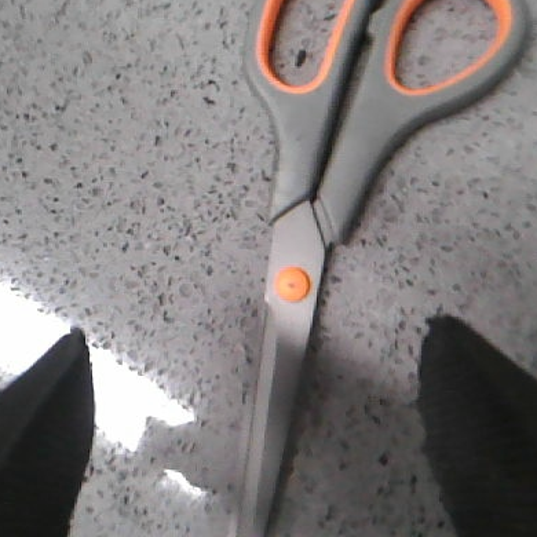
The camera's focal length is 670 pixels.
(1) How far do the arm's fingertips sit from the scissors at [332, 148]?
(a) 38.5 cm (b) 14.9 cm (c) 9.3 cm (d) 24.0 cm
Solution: c
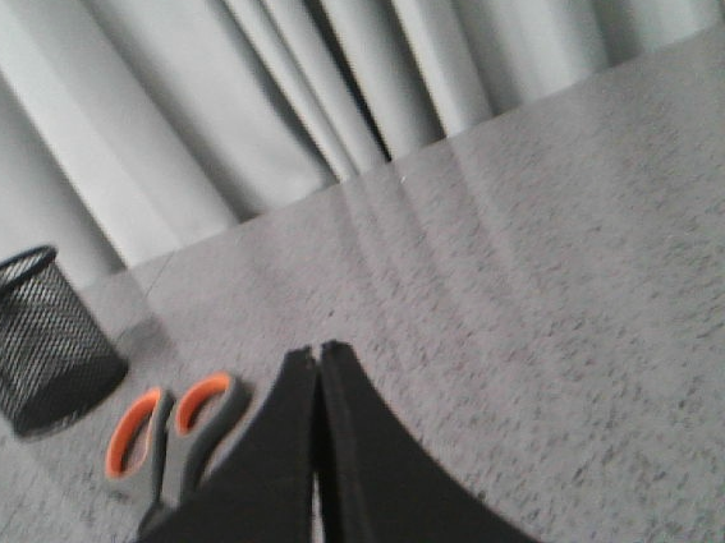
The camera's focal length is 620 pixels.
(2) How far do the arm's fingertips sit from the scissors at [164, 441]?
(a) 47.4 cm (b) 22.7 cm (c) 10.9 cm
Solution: b
